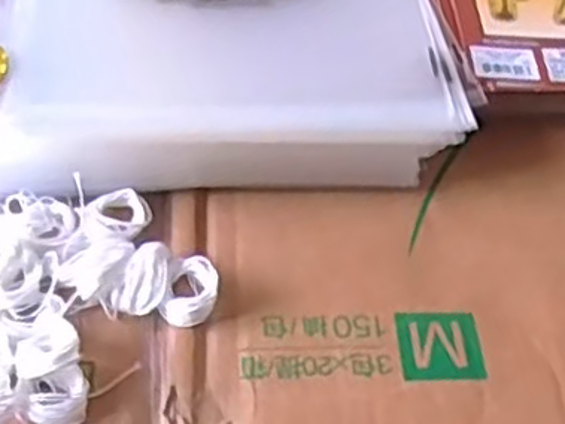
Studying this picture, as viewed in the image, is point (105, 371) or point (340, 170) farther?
point (340, 170)

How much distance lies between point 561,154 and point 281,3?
16.3 centimetres

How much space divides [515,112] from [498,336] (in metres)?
0.14

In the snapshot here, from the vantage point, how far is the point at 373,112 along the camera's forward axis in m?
0.44

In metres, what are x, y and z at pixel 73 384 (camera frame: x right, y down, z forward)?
(-0.081, 0.067, 0.361)

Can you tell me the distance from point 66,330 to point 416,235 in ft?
0.53

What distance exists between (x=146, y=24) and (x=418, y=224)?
173mm

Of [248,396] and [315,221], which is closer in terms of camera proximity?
[248,396]

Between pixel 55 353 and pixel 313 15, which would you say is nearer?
pixel 55 353

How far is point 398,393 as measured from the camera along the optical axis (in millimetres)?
370

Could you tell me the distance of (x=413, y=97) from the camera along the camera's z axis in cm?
44.3

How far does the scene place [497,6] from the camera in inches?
19.64

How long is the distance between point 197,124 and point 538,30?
0.613 feet

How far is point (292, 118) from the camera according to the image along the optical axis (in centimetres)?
43.4

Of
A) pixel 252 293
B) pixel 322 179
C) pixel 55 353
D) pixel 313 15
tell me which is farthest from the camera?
pixel 313 15

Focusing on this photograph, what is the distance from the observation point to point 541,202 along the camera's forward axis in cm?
44.3

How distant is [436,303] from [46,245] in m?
0.17

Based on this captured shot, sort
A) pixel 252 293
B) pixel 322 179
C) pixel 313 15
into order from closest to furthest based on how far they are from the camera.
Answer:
pixel 252 293
pixel 322 179
pixel 313 15

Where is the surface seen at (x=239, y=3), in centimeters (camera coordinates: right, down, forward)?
(-2.3, -10.9, 49.5)

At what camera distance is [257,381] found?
0.37 metres

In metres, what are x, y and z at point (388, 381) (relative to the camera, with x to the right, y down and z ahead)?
(0.042, 0.067, 0.373)

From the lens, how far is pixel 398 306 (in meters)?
0.40

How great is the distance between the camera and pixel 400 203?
0.44 m
